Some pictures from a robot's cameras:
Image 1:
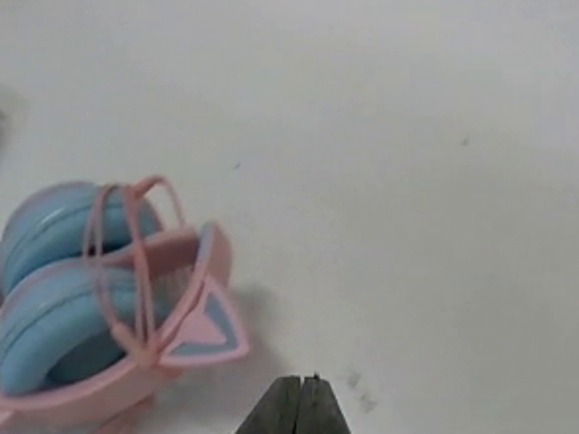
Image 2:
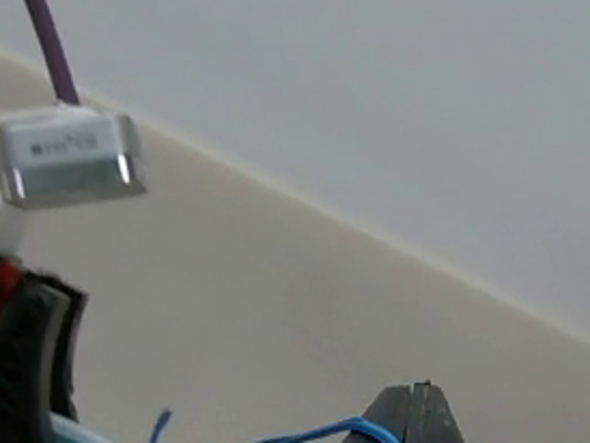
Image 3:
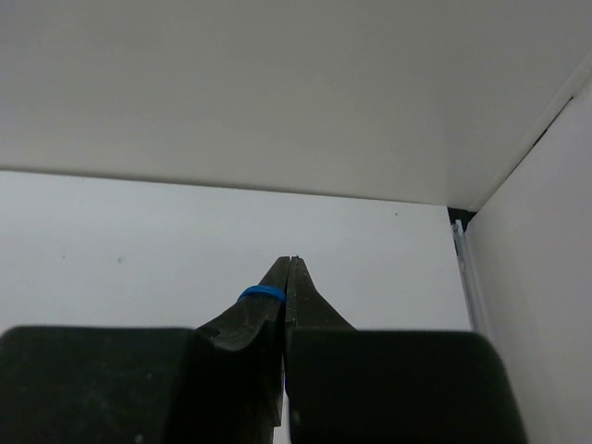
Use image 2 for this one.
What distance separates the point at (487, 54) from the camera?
74.2 centimetres

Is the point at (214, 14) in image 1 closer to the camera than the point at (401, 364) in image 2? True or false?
true

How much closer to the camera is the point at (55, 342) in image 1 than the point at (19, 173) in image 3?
23.2 centimetres

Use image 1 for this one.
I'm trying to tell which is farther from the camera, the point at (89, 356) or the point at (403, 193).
the point at (403, 193)

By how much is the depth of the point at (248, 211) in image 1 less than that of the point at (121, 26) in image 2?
39.8 centimetres

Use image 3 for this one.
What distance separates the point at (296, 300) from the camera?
9.7 centimetres

